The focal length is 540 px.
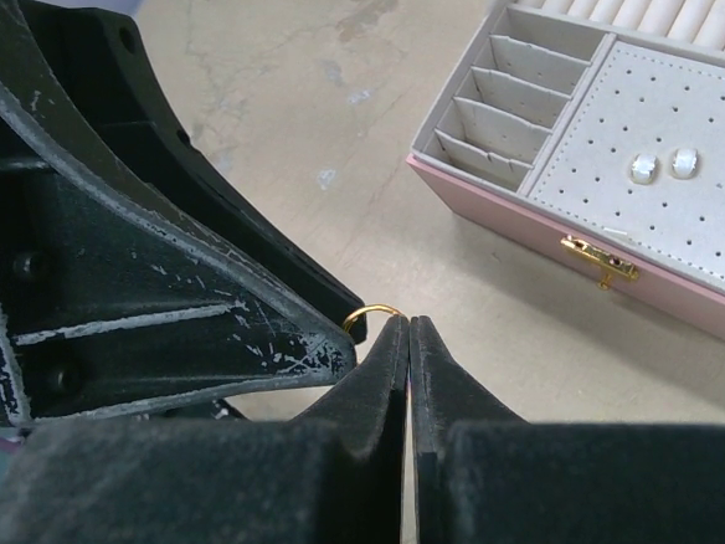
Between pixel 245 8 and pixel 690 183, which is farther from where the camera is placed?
pixel 245 8

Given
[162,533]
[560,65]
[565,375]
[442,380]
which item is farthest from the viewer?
[565,375]

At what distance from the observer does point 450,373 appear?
0.330ft

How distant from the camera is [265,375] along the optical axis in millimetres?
144

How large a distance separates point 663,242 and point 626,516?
227mm

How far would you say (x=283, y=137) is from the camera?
1.464 ft

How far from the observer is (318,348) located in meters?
0.14

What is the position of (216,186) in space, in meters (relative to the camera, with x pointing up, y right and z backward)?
(0.025, -0.043, -0.166)

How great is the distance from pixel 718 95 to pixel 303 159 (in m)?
0.29

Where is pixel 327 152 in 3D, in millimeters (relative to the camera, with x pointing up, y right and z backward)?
(92, -26, -421)

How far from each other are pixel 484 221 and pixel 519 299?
2.05 inches

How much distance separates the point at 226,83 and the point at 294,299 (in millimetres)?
411

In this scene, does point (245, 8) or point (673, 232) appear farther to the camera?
point (245, 8)

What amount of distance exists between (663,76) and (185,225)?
0.23 m

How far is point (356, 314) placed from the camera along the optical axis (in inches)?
6.41

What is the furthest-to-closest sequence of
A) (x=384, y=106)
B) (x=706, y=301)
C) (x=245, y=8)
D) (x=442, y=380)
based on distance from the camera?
1. (x=245, y=8)
2. (x=384, y=106)
3. (x=706, y=301)
4. (x=442, y=380)

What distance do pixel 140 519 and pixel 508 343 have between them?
0.998ft

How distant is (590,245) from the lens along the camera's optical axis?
23.5cm

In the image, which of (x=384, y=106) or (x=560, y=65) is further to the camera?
(x=384, y=106)

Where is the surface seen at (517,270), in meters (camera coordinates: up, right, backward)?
(0.001, 0.096, -0.327)

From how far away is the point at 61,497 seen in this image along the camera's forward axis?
0.110 feet

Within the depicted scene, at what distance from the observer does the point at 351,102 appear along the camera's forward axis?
42.2cm

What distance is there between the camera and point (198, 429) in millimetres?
36
